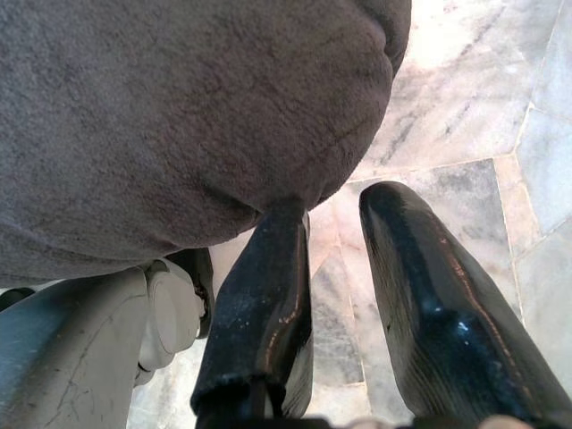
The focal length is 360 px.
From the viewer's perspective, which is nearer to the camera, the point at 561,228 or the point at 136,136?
the point at 136,136

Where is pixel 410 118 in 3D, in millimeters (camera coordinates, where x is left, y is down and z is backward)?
(-233, -164, -647)

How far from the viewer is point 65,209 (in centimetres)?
8.3

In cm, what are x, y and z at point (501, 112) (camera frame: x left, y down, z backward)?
(-40.6, -17.9, -65.7)

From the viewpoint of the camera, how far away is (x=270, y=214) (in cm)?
7.7

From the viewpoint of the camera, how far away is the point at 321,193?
0.339 feet

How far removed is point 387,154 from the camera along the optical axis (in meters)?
0.646

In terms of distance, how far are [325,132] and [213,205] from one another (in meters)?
0.033

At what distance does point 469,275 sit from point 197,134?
0.059 meters

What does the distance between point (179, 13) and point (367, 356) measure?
2.252 ft

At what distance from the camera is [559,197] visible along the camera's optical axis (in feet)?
2.166

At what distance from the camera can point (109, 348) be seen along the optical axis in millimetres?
195

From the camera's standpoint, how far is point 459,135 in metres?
0.652

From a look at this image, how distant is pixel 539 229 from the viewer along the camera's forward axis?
0.663 m

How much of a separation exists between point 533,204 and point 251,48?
0.757 metres

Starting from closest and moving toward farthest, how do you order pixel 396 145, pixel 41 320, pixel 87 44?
pixel 87 44
pixel 41 320
pixel 396 145

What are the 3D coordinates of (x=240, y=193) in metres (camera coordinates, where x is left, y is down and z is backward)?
(0.010, -0.004, -0.088)

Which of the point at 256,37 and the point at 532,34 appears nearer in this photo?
the point at 256,37

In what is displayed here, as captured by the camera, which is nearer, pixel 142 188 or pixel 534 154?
pixel 142 188

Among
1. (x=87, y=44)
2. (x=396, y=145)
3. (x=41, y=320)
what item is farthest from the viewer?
(x=396, y=145)

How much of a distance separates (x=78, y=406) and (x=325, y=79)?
165 mm

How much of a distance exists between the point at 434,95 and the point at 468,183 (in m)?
0.173

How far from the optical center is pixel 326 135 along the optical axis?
89 mm
